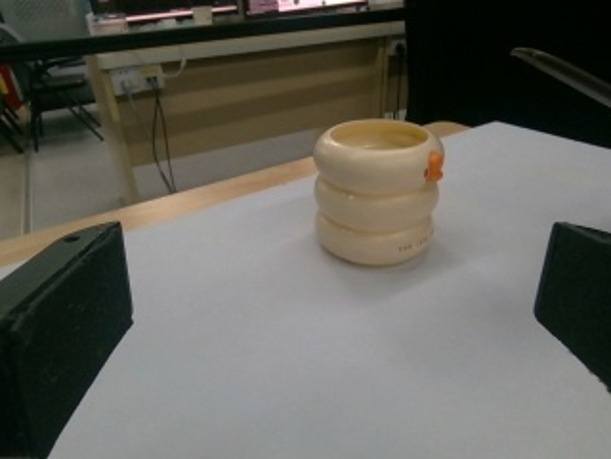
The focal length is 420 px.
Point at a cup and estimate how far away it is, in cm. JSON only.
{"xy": [379, 192], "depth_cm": 30.8}
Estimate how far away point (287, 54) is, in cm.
164.6
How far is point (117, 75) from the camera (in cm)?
139.6
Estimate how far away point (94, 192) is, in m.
2.203
